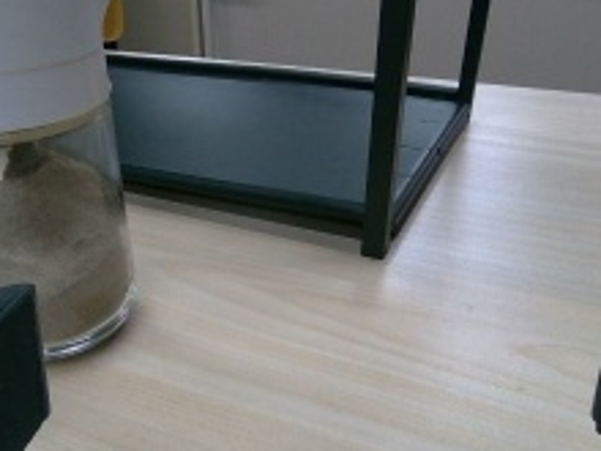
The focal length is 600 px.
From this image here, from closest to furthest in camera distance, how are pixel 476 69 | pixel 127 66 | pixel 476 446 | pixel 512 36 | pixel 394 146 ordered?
pixel 476 446
pixel 394 146
pixel 476 69
pixel 127 66
pixel 512 36

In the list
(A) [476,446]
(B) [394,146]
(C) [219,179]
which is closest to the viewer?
(A) [476,446]

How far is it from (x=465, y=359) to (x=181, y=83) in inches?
17.12

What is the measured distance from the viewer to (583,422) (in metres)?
0.225

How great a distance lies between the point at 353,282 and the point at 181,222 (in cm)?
11.8

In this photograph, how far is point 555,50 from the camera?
1374mm

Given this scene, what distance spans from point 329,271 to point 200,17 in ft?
4.992

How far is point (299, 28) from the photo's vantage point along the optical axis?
1.587 metres

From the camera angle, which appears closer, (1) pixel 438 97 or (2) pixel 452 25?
(1) pixel 438 97

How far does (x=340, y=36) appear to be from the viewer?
5.106 ft

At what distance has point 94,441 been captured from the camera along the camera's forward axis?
20.8cm

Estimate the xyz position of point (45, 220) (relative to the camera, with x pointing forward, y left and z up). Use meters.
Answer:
(0.218, 0.096, 0.002)

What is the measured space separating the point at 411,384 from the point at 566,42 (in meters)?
1.321

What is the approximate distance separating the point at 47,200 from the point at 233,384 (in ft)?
0.334

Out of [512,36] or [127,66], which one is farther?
[512,36]

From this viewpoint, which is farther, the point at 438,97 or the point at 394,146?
the point at 438,97

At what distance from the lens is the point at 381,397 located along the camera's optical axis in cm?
23.3

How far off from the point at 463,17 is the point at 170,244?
1.264m

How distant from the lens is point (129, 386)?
23.4 cm

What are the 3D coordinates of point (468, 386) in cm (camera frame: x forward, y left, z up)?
(24.0, -6.7, -6.5)

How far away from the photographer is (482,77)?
57.57 inches

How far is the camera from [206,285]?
0.301 meters

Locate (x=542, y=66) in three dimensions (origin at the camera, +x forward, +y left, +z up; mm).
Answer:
(1401, -542, 355)
